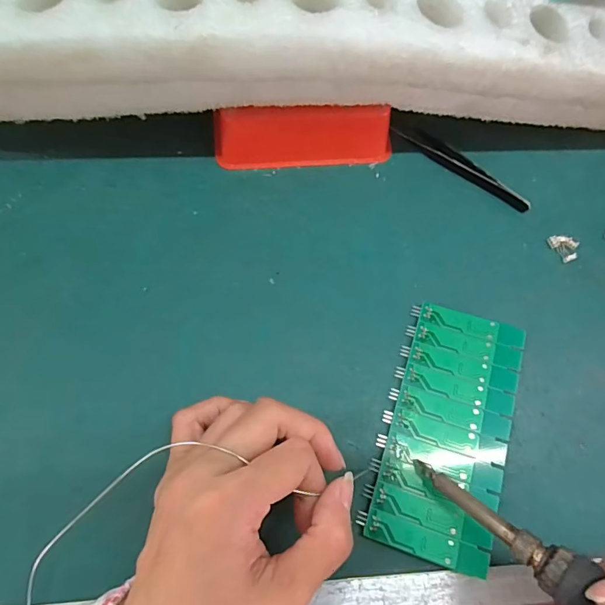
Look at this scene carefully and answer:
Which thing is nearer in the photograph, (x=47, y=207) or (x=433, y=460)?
(x=433, y=460)

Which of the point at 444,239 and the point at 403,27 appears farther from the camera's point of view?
the point at 444,239

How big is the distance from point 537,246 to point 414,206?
89 millimetres

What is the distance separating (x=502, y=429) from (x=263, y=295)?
0.531 feet

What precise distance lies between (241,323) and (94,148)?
17.0 centimetres

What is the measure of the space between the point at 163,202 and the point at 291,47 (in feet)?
0.435

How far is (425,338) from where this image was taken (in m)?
0.262

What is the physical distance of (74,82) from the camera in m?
0.239

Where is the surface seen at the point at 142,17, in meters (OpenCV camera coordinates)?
(-0.081, -0.144, 0.213)

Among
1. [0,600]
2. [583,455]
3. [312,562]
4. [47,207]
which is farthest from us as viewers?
[47,207]

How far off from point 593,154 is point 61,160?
0.396 metres

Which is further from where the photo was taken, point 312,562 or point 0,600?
point 0,600

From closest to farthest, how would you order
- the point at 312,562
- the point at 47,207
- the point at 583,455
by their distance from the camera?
the point at 312,562, the point at 583,455, the point at 47,207

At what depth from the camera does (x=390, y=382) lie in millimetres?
256

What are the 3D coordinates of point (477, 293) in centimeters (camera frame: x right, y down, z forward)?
(11.6, -0.6, 27.9)

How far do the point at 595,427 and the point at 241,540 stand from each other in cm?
22.0

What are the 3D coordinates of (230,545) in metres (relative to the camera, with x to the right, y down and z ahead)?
(-0.027, 0.092, 0.159)

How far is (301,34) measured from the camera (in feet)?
0.719

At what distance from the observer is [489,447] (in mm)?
235

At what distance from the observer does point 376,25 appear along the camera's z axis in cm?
22.3

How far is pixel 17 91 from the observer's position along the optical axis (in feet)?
0.827

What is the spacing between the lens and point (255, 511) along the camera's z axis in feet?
0.550

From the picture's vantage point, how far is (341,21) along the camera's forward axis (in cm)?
22.0
